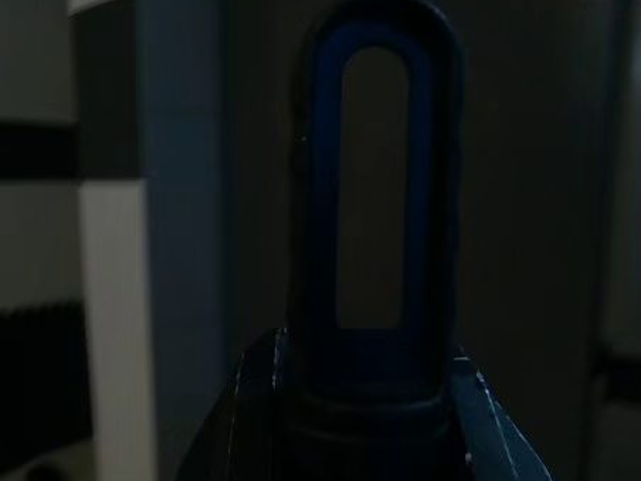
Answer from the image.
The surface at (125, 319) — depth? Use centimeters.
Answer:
73.3 cm
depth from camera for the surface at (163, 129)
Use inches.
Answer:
27.5 in
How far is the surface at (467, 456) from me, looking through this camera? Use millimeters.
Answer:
69 mm
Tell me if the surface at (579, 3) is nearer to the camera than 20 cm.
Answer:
No
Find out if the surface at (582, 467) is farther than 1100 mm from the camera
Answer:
No
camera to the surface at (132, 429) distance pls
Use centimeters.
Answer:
73.9 cm
